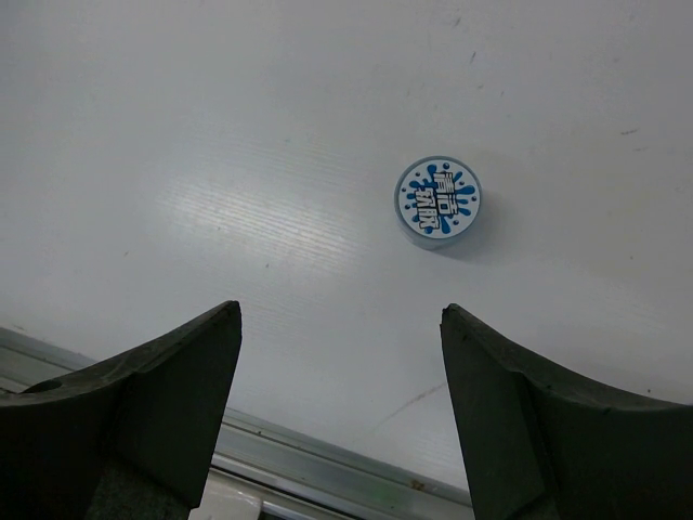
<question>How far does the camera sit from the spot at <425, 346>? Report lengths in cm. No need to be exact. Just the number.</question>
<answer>37</answer>
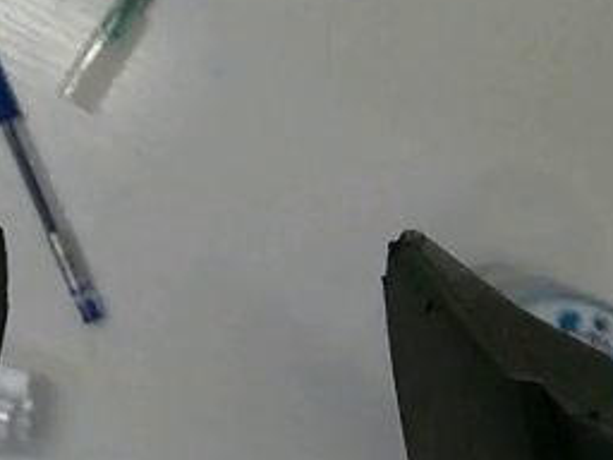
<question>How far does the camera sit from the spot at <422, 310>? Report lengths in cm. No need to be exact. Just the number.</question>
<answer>12</answer>
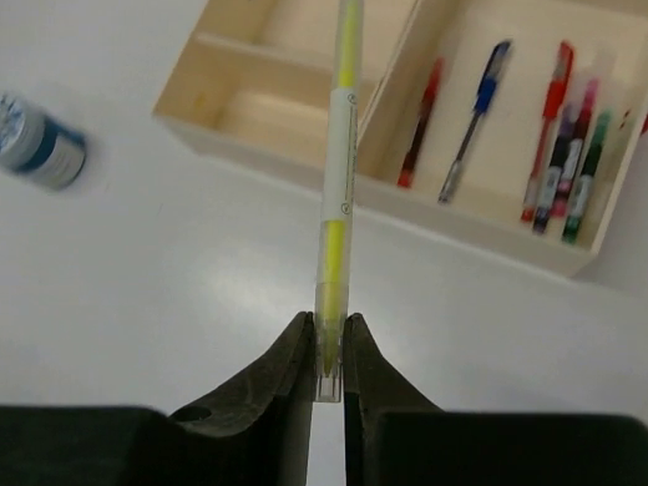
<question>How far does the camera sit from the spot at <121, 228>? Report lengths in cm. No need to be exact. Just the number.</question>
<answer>46</answer>
